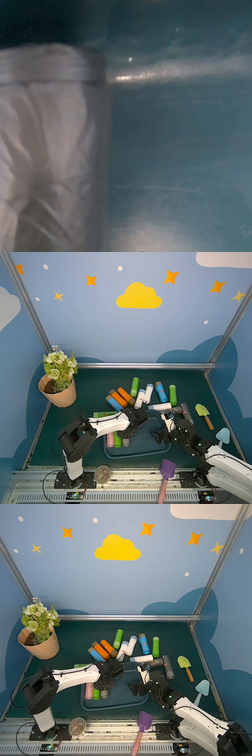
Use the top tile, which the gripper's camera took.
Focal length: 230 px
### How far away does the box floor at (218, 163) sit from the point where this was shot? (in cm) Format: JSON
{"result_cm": 10.7}

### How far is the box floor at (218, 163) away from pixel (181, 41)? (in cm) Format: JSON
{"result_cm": 4.5}

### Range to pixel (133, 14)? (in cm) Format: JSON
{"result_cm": 9.4}

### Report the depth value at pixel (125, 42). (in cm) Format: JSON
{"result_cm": 9.4}

